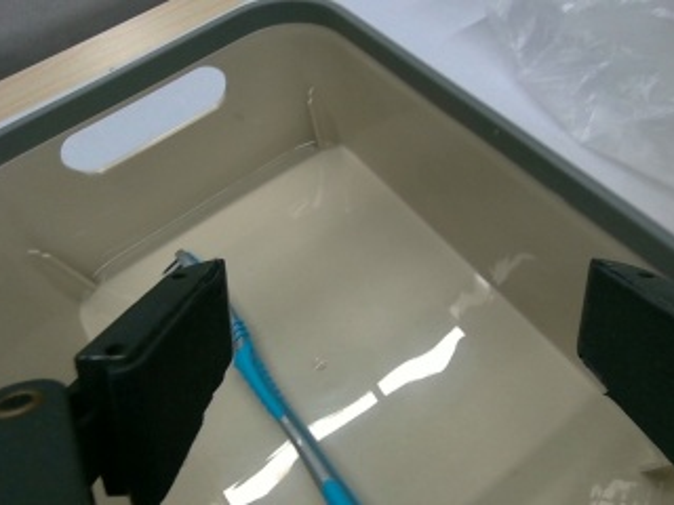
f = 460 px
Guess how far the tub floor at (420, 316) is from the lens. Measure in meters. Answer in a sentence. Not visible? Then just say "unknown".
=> That's 0.214m.
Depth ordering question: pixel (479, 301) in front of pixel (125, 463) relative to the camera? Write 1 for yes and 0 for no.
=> 0
